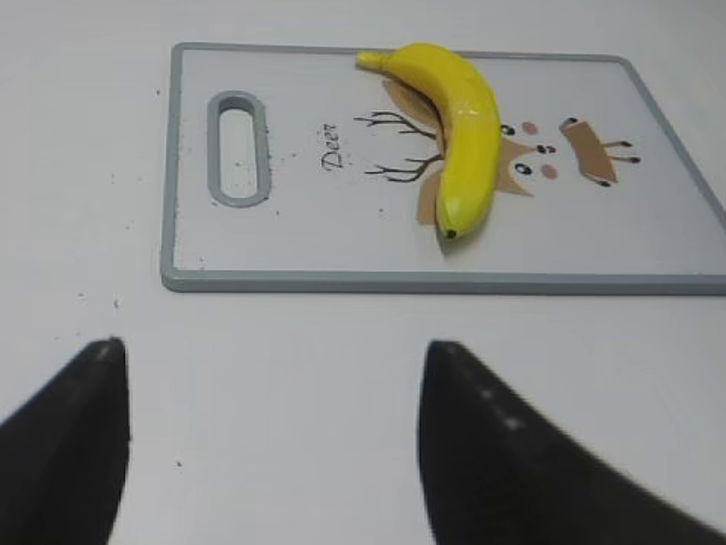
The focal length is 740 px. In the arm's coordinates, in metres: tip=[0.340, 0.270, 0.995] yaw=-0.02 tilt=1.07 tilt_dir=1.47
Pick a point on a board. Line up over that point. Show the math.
Board: at (679, 234)
Spot straight below the gripper: below the image
Error right in the image ≈ 0.294 m
Error up in the image ≈ 0.238 m
Image right, in the arm's axes = (cos(yaw), sin(yaw)) = (cos(-0.02), sin(-0.02)) = (1.000, -0.020)
Image up, in the arm's axes = (-sin(yaw), cos(yaw)) = (0.020, 1.000)
Move = error right × image right + error up × image up = 0.294 × (1.000, -0.020) + 0.238 × (0.020, 1.000) = (0.299, 0.232) m
Target = tip + move = (0.340, 0.270) + (0.299, 0.232) = (0.639, 0.502) m
Length of the move = √(0.299² + 0.232²) = 0.378 m
Lined up to begin with (within 0.02 m)? 0.378 ≥ 0.02, so no
